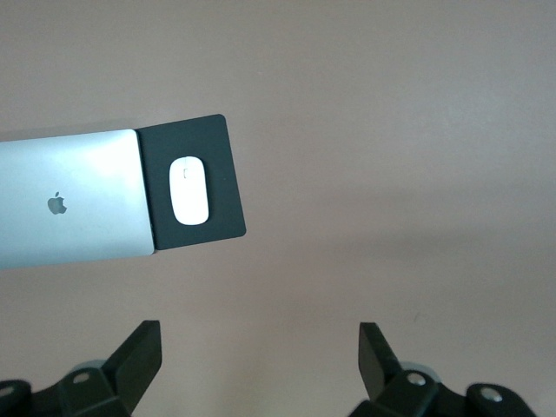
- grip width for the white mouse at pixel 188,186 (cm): 6.0
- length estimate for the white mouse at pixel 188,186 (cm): 11.1
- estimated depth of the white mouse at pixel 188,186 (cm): 55.5
